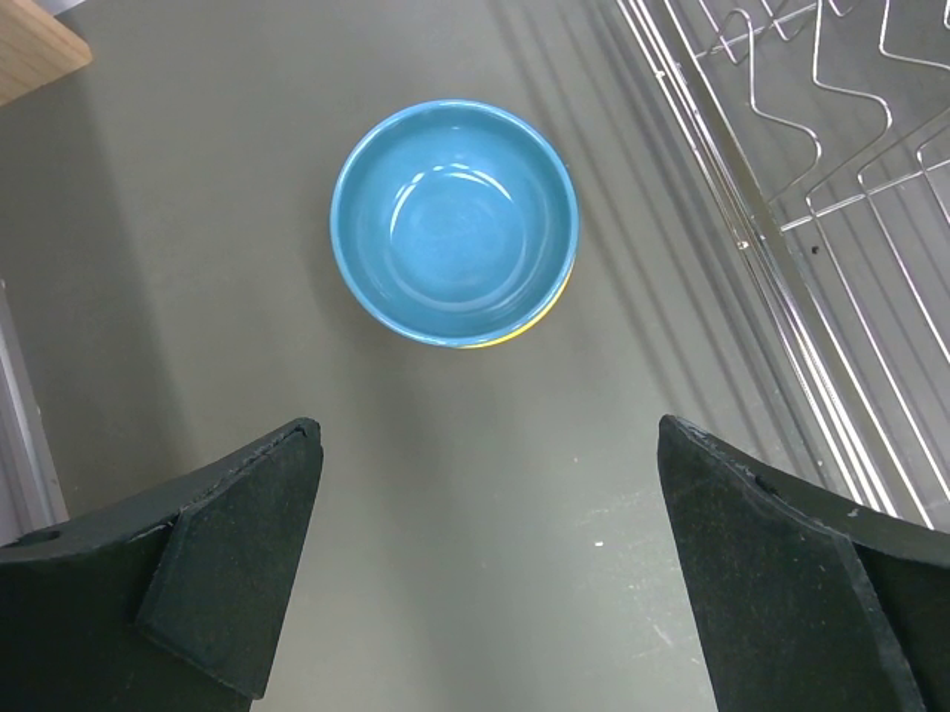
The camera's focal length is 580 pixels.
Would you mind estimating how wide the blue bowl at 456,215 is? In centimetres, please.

About 11.7 cm

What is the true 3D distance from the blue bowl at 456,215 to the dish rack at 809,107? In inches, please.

About 8.6 in

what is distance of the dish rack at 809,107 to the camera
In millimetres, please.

About 335 mm

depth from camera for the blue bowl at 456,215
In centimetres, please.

About 31.3 cm

